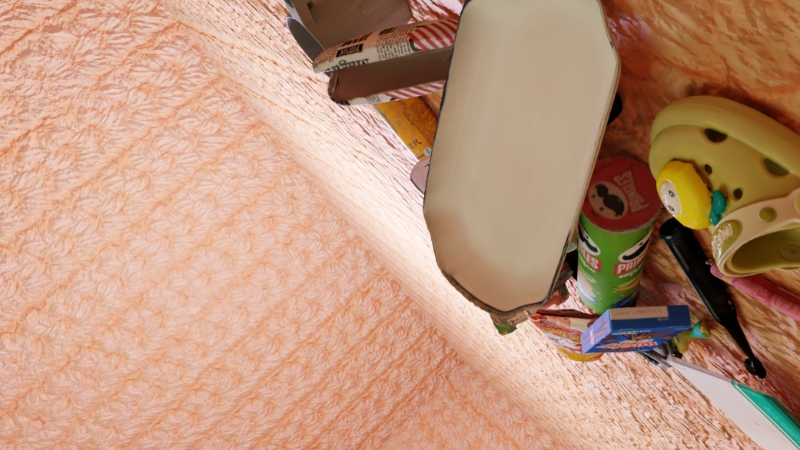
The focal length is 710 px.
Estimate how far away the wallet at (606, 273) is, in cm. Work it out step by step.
Edge pixels: (601, 233), (601, 314)
Actual size across the line of sight: about 10.1 cm
Apparent size = 314 - 233 = 81 px
Distance from the camera = focal length * actual size / apparent size = 710 * 10.1 / 81 = 88.5 cm
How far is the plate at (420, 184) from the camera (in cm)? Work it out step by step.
Edge pixels: (415, 164), (532, 311)
Actual size across the line of sight: about 20.1 cm
Apparent size = sqrt((532 - 415)^2 + (311 - 164)^2) = 188 px
Distance from the camera = focal length * actual size / apparent size = 710 * 20.1 / 188 = 75.9 cm
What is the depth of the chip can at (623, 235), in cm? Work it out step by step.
Edge pixels: (635, 159), (592, 311)
Actual size across the line of sight: about 15.3 cm
Apparent size = sqrt((635 - 592)^2 + (311 - 159)^2) = 158 px
Distance from the camera = focal length * actual size / apparent size = 710 * 15.3 / 158 = 68.8 cm
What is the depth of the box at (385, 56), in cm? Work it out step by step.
Edge pixels: (312, 66), (454, 39)
Actual size across the line of sight: about 13.3 cm
Apparent size = sqrt((454 - 312)^2 + (66 - 39)^2) = 145 px
Distance from the camera = focal length * actual size / apparent size = 710 * 13.3 / 145 = 65.1 cm
